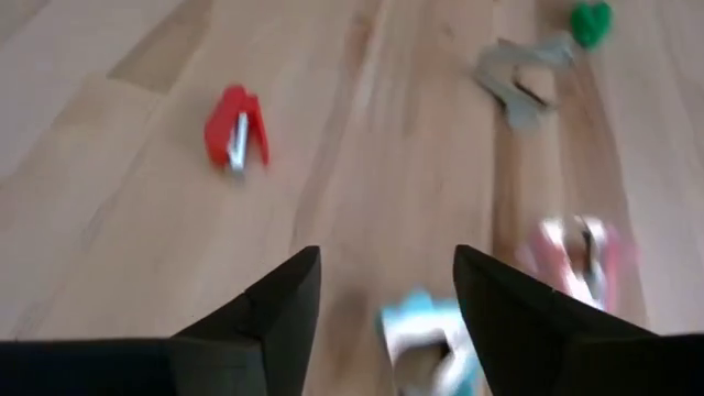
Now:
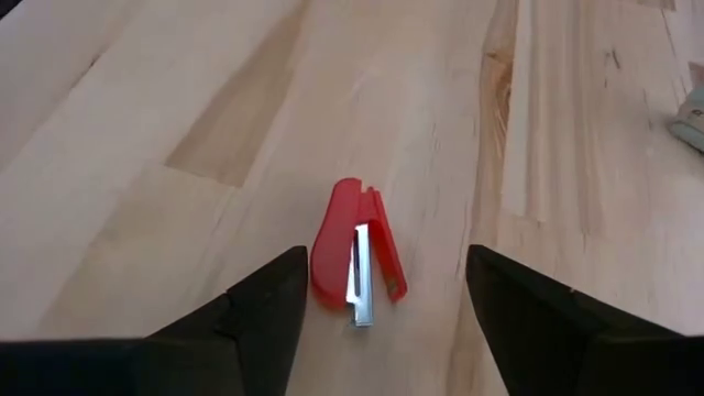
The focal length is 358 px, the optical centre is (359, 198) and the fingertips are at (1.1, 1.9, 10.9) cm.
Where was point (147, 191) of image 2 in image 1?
[94, 97]
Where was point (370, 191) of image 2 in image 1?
[251, 96]
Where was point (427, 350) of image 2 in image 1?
[285, 193]
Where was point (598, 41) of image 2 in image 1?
[441, 19]
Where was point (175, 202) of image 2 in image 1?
[115, 102]
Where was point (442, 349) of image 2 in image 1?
[296, 193]
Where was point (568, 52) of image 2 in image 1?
[416, 24]
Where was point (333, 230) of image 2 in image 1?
[222, 113]
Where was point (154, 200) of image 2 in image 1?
[99, 100]
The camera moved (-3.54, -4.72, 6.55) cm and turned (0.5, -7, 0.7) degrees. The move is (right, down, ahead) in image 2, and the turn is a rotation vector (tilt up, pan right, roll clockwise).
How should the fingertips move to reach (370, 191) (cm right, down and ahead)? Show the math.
Match in image 1: (251, 96)
Lens distortion: small
With the camera's turn undone = (251, 96) rotated by (-0.5, 7, -0.7) degrees = (296, 103)
Disparity in y = 103 - 191 = -88 px
Pixels from centre = 103 - 198 = -95 px
Depth = (focal length · move down - pixels from centre · move ahead) / disparity = (358 · (-4.72) - (-95) · 6.55) / (-88) = (-1689.76 - (-622.25)) / (-88) = -1067.51 / (-88) = 12.1 cm
Right of the camera = (x - centre x) · depth / focal length = (370 - 359) · 12.1 / 358 = 0.4 cm
Down from the camera = (y - centre y) · depth / focal length = (191 - 198) · 12.1 / 358 = -0.2 cm
Offset = (right, down, depth) - fingertips = (0.4, -0.2, 12.1) - (1.1, 1.9, 10.9) = (-0.7, -2.1, 1.2) cm
Is that point where the fingertips would close? no
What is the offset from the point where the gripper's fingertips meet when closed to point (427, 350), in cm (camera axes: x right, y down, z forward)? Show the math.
Match in image 1: (285, 193)
Lens distortion: small
With the camera's turn undone = (285, 193) rotated by (-0.5, 7, -0.7) degrees = (330, 197)
Disparity in y = 197 - 350 = -153 px
Pixels from centre = 197 - 198 = -1 px
Depth = (focal length · move down - pixels from centre · move ahead) / disparity = (358 · (-4.72) - (-1) · 6.55) / (-153) = (-1689.76 - (-6.55)) / (-153) = -1683.21 / (-153) = 11.0 cm
Right of the camera = (x - centre x) · depth / focal length = (427 - 359) · 11.0 / 358 = 2.1 cm
Down from the camera = (y - centre y) · depth / focal length = (350 - 198) · 11.0 / 358 = 4.7 cm
Offset = (right, down, depth) - fingertips = (2.1, 4.7, 11.0) - (1.1, 1.9, 10.9) = (1.0, 2.8, 0.1) cm
Is that point where the fingertips would close? no
